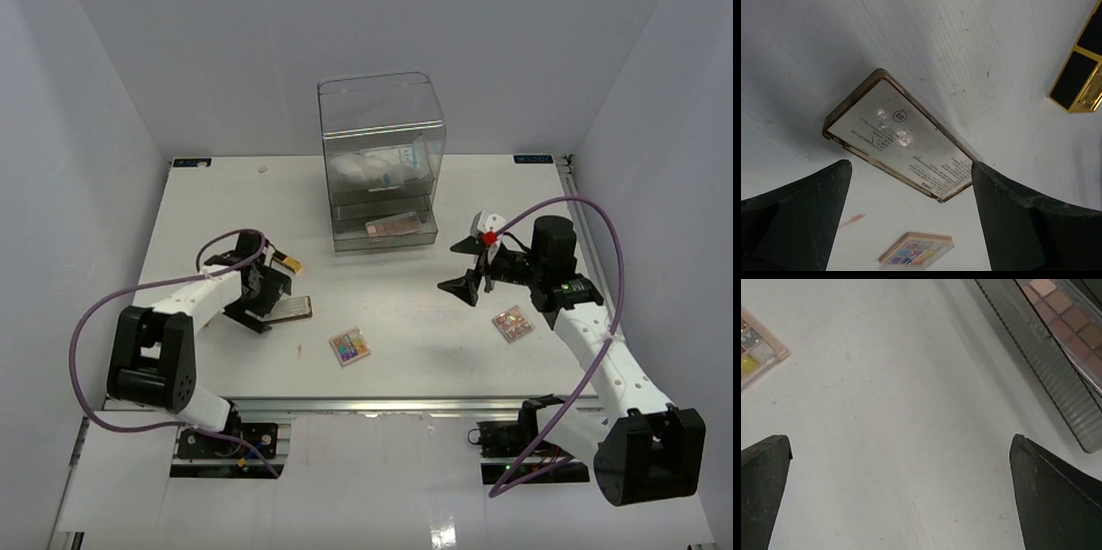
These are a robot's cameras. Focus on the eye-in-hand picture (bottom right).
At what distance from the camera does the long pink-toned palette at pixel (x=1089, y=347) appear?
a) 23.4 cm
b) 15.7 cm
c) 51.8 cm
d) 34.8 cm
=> d)
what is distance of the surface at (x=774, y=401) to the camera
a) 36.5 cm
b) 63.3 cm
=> a)
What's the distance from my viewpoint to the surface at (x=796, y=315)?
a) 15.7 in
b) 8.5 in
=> a)
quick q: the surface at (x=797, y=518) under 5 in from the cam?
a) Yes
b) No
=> b)
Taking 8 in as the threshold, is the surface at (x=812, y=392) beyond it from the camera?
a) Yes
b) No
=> a)
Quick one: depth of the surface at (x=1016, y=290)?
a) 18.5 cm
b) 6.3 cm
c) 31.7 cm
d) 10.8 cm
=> c)
